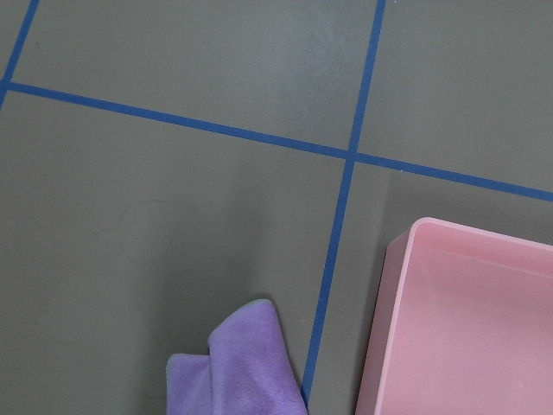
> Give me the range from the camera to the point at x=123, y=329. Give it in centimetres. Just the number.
40.9
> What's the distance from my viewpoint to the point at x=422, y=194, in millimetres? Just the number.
429
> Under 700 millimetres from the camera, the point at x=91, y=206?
yep
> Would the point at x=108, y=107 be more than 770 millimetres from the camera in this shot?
nope
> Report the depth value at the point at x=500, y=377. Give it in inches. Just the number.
15.6
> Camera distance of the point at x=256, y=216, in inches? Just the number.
16.8
